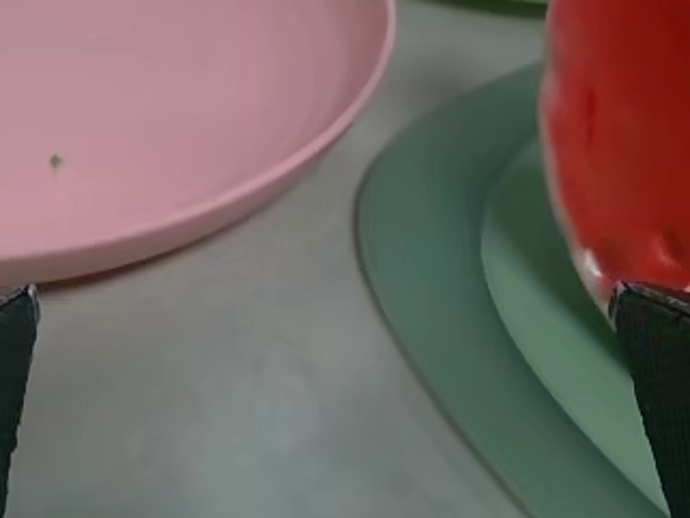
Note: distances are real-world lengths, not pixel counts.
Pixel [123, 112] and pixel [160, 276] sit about 5.3 centimetres from each other.
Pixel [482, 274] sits 17.7 centimetres from the camera.
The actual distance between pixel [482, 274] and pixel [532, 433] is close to 3.6 centimetres.
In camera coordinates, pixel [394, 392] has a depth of 16.1 centimetres.
